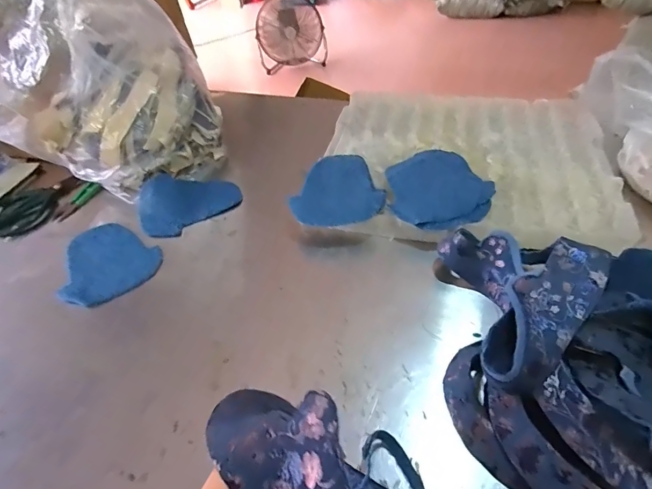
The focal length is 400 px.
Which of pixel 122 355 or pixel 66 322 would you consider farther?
pixel 66 322

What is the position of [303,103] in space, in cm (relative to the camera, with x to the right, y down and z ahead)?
(-4.5, -29.7, 84.4)

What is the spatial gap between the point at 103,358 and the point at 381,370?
0.323 meters

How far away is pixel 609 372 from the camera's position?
33.8cm

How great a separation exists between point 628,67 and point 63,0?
2.726ft

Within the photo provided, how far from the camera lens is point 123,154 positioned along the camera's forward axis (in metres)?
0.665

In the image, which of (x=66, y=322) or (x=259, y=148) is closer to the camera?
(x=66, y=322)

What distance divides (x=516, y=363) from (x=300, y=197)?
0.358 metres

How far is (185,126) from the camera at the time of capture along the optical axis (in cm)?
70.6

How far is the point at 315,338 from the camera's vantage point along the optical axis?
0.458 meters

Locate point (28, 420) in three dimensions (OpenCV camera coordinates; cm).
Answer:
(-31.2, 18.6, 44.2)

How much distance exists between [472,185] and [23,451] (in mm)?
597

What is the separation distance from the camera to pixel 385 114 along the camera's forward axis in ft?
2.512

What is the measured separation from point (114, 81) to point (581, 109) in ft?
2.580

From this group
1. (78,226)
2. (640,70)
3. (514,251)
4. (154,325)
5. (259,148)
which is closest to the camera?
(514,251)

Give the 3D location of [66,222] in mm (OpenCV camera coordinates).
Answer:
(-423, -36, 684)

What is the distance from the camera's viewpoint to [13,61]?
59.4 centimetres

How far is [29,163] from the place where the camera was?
837 millimetres

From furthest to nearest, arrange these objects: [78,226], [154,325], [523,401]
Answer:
1. [78,226]
2. [154,325]
3. [523,401]

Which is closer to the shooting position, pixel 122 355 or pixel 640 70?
pixel 122 355

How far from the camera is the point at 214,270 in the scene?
552mm

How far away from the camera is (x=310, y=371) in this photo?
431mm

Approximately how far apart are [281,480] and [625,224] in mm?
523
